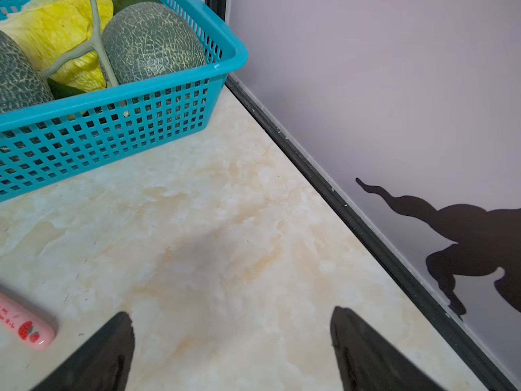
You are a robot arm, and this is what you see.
Input: Does the end effector need a leftward or rightward shift to align with the pink-handled spoon? Reply in plain English.
Output: I'm going with left.
Input: Say whether I should move up or down, in my camera's view, to point at the pink-handled spoon. Reply in plain English.
Output: Camera frame says down.
Input: how far do the fingers have to go forward to get to the pink-handled spoon
Reply in plain English.
Output: It's 5.0 cm.
